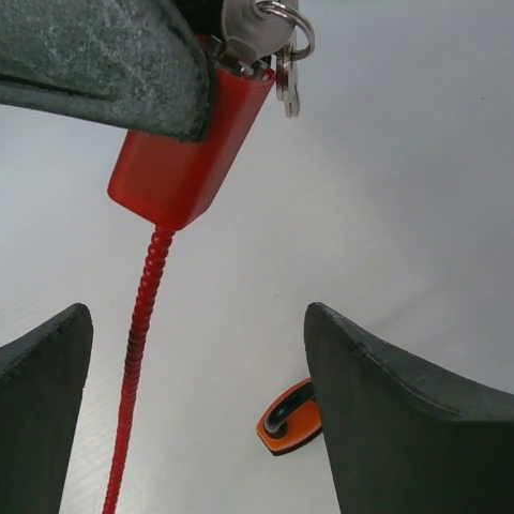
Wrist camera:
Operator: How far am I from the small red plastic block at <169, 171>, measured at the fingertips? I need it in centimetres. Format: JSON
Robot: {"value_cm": 7.6}
